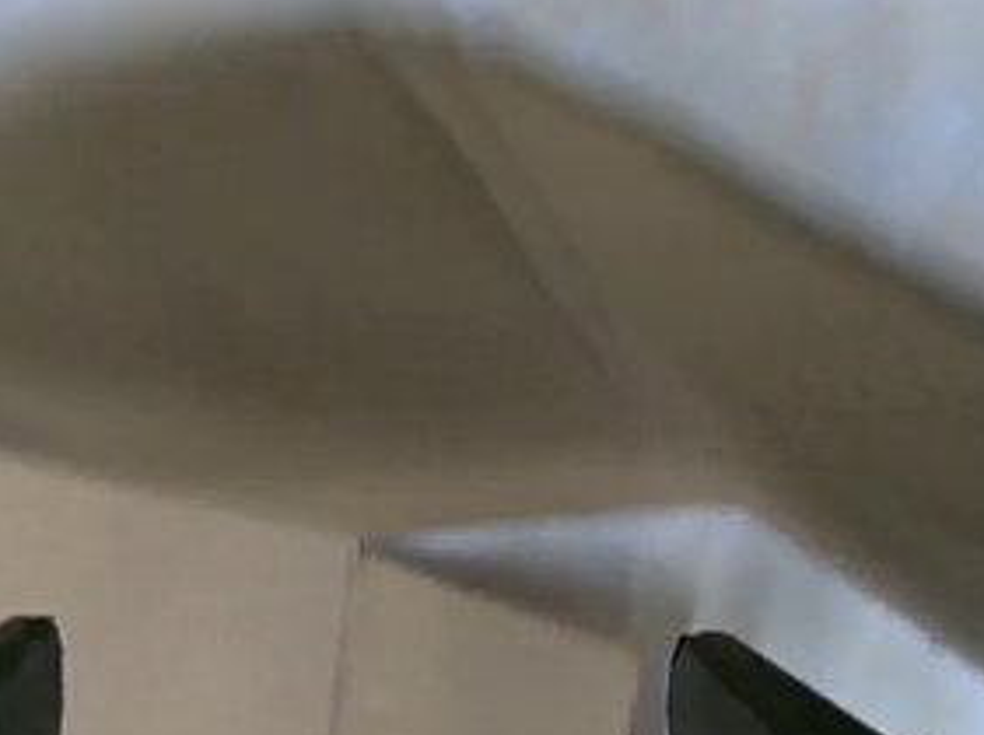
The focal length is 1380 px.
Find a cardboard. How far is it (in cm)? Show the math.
Pixel: (341, 274)
Endpoints: (407, 525), (538, 71)
Apparent span = √((538 - 407)² + (525 - 71)²) = 473 px
Real span ≈ 8.2 cm
Depth = focal length · real span / apparent span = 1380 · 8.2 / 473 = 23.9 cm
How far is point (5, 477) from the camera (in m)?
0.277
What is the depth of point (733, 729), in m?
0.124
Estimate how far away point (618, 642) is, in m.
0.236
